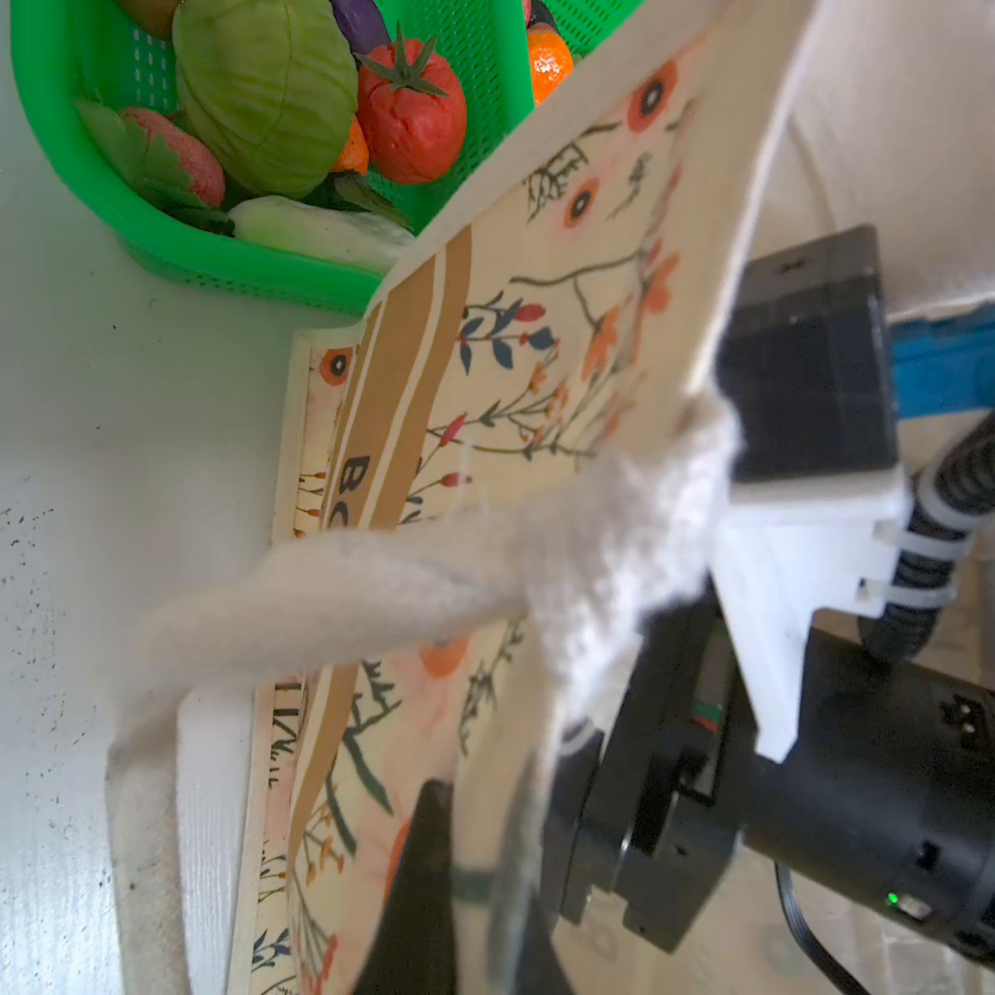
Input: Does a rightward nudge carry the green cabbage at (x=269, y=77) away from the centre or toward the centre of the image?
1: away from the centre
2: toward the centre
Output: 2
Input: Which half of the picture would contain the green cabbage, left or right, after a flip that keeps the top and bottom edges where they are?
1: right
2: left
Output: 1
Input: Would the horizontal pixel coordinate of the centre be smaller than that of the green plastic basket at (x=59, y=32)?
1: yes
2: no
Output: 2
Input: Suppose two copies of the green plastic basket at (x=59, y=32) slid sideways at the same speed in opposite directions. Which way, left or right, is the one that exits the photo last going?
1: left
2: right
Output: 2
